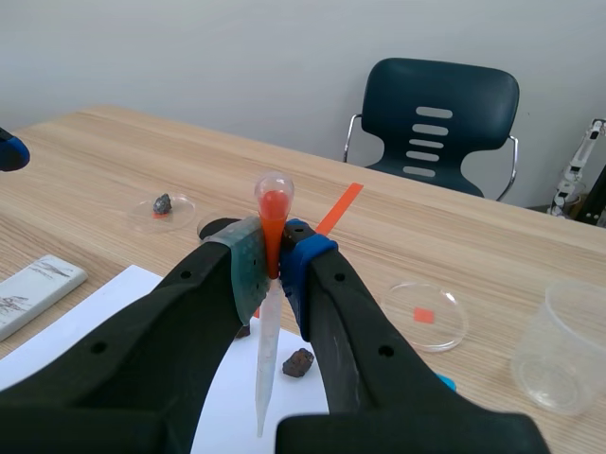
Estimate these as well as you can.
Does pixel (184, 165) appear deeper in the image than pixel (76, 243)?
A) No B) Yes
B
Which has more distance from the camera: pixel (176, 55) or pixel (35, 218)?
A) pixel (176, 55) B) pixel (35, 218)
A
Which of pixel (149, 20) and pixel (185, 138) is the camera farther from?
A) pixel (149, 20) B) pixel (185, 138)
A
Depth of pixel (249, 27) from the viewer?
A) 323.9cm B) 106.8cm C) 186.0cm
B
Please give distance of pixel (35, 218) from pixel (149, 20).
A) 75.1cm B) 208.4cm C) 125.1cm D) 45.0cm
A
